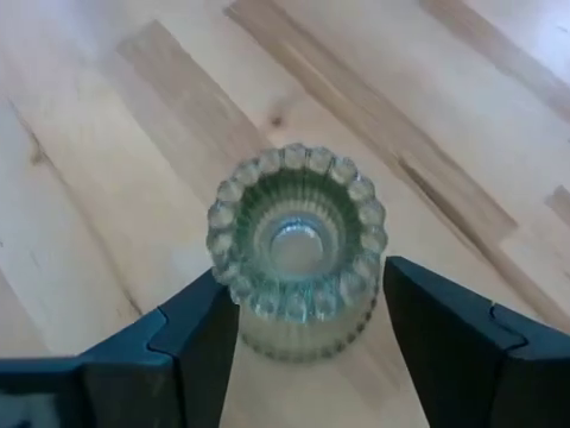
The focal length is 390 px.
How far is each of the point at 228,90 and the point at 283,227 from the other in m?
0.120

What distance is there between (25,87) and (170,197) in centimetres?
11.3

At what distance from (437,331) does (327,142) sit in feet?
0.414

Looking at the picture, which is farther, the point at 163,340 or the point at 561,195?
the point at 561,195

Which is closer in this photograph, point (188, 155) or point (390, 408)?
point (390, 408)

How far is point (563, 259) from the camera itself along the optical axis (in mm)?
165

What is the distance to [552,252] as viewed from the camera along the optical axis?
6.55 inches

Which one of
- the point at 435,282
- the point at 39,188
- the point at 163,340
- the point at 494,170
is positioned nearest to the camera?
the point at 163,340

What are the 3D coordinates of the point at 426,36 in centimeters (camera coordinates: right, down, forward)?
(7.5, -9.3, 20.1)

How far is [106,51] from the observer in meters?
0.217

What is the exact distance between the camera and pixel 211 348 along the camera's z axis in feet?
0.247

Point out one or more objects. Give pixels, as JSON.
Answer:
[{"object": "small glass candle holder", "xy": [296, 247]}]

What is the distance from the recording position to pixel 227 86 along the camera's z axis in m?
0.204

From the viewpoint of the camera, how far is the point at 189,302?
7.7 centimetres

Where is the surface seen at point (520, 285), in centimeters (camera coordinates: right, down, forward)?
(10.1, 3.1, 16.4)

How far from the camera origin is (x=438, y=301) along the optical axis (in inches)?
3.08

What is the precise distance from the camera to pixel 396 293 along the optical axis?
9.9 cm

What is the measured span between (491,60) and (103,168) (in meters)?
0.205
